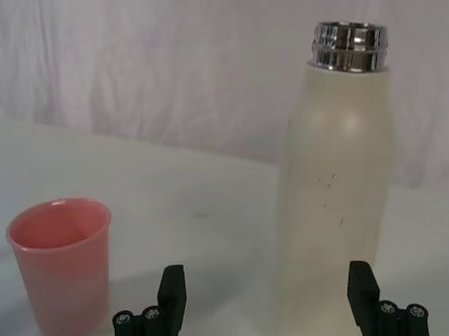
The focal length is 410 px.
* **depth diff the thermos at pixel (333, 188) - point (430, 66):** -308 mm.
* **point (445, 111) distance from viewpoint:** 531 mm.
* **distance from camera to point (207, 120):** 676 mm.
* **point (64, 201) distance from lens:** 325 mm.
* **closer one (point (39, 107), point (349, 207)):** Point (349, 207).
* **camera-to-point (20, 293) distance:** 356 mm.
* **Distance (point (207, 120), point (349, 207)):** 484 mm.
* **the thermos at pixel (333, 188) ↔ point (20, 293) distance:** 284 mm.
